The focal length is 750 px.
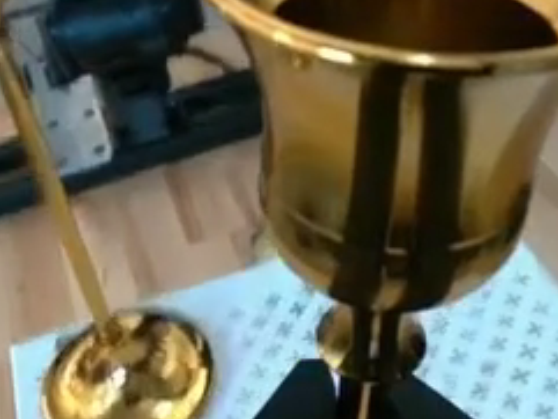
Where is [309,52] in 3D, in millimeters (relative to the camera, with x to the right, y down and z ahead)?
(3, -13, 66)

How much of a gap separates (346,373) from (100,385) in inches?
7.75

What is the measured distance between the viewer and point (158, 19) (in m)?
0.520

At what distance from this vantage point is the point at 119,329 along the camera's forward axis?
10.76 inches

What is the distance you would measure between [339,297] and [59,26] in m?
0.469

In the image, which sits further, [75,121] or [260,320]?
[75,121]

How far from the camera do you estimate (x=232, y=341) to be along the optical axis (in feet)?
0.974

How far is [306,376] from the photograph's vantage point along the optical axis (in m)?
0.099

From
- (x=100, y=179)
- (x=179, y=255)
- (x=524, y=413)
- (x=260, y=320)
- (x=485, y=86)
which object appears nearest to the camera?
(x=485, y=86)

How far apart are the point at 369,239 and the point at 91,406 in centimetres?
21.7

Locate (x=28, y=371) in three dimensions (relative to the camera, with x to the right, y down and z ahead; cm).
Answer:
(-10.0, 6.5, 29.7)

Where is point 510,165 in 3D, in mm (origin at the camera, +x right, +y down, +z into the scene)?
(23, -4, 74)

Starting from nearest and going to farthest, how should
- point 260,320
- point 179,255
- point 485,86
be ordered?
point 485,86, point 260,320, point 179,255

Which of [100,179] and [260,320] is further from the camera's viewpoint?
[100,179]

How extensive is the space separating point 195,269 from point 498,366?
27.8 centimetres

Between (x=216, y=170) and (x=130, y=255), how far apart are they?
0.102m

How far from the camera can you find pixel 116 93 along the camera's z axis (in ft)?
1.855

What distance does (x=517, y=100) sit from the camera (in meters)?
0.067

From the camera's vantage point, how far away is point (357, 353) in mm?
90

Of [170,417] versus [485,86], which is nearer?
[485,86]

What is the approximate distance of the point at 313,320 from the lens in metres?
0.300

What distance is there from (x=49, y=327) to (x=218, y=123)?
213 mm

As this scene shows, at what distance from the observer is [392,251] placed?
0.253ft
